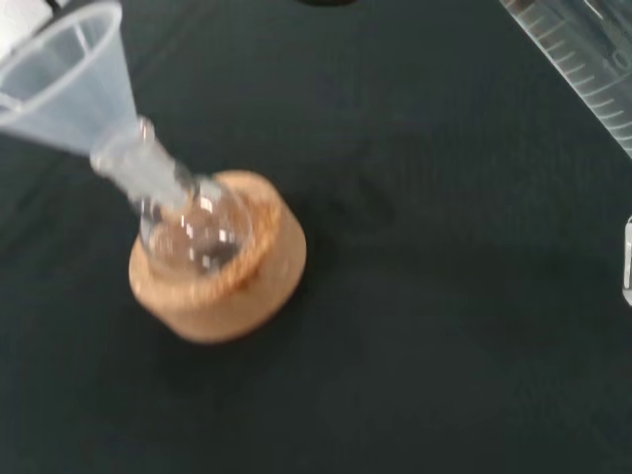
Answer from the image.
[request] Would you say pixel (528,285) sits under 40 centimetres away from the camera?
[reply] yes
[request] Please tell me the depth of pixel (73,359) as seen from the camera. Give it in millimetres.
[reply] roughly 307 millimetres
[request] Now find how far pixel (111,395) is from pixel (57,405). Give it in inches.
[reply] roughly 1.2 inches
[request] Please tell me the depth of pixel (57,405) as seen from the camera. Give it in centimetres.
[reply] roughly 29.2 centimetres
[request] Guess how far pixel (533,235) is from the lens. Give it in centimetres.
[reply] roughly 24.6 centimetres
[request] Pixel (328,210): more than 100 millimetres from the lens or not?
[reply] yes
